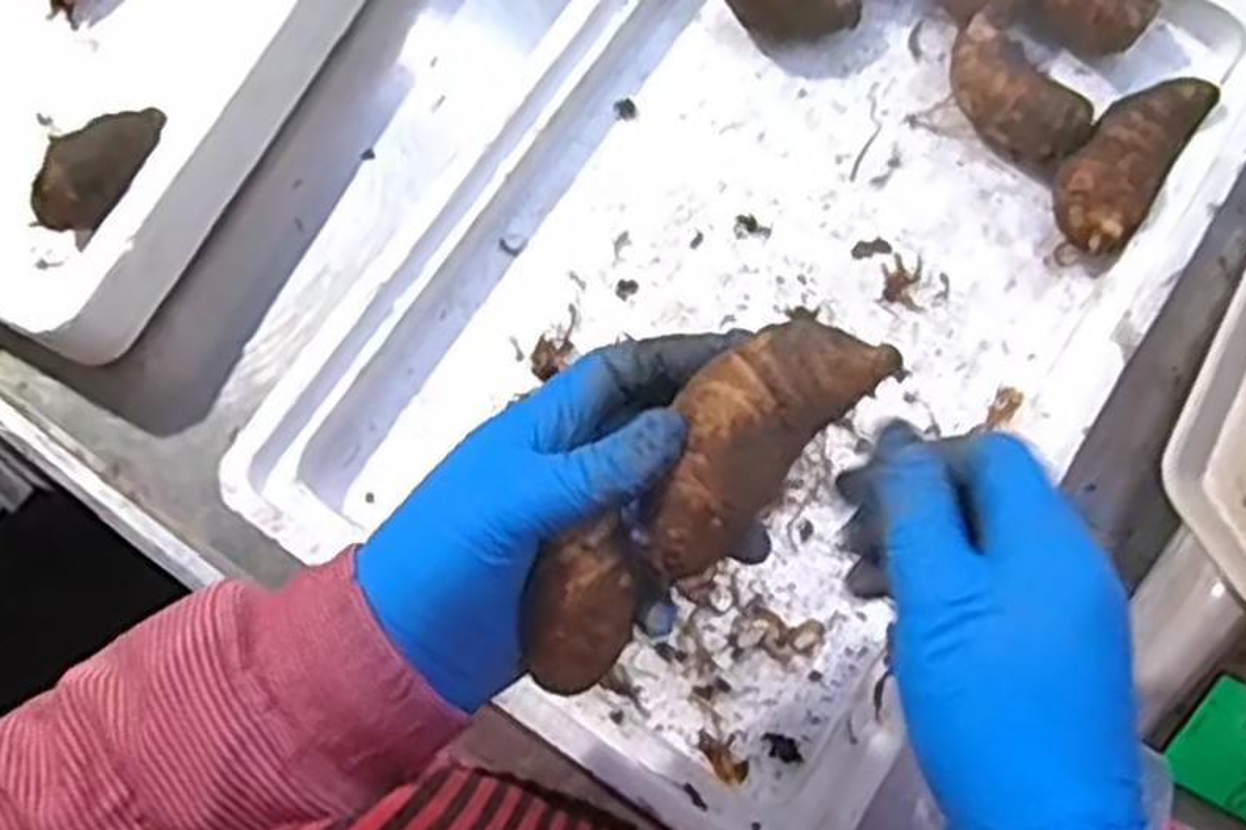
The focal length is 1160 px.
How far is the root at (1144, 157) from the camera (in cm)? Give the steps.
Edges: (1190, 77), (1080, 253)
Real size ~ 9.4 cm
Size in the image = sqrt((1190 - 1080)**2 + (253 - 77)**2) = 208 px
Distance from the camera = focal length * real size / size in the image = 1160 * 9.4 / 208 = 52.4 cm
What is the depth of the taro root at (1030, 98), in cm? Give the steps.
Edges: (954, 38), (1081, 144)
Real size ~ 7.6 cm
Size in the image = sqrt((1081 - 954)**2 + (144 - 38)**2) = 165 px
Distance from the camera = focal length * real size / size in the image = 1160 * 7.6 / 165 = 53.4 cm
